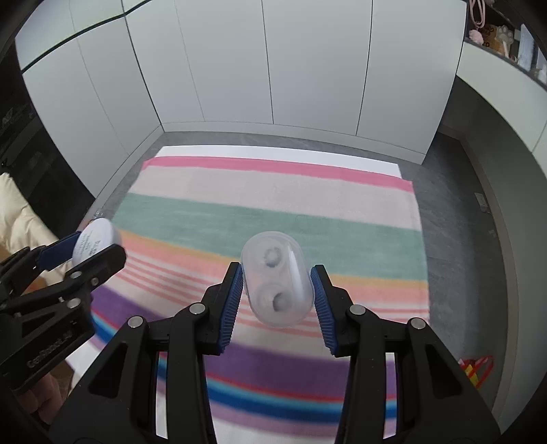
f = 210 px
**Please determine how far apart pixel 132,229 and pixel 278,57 are. In centimeters, please.**
approx 95.4 cm

**For this image, determine the depth of pixel 132,229. In centimeters, please.**
31.9 cm from the camera.

**As seen in the photo, which lies farther from the camera: pixel 238,316 or pixel 372,232?**
Pixel 372,232 is further.

**Pixel 341,274 is how far from pixel 301,291 (centimeters)?**
About 16.2 cm.

**Estimate, in the real 3D scene, the distance from pixel 424,253 to pixel 372,232. In centimeters, please.**
Straight line: 9.3 cm.

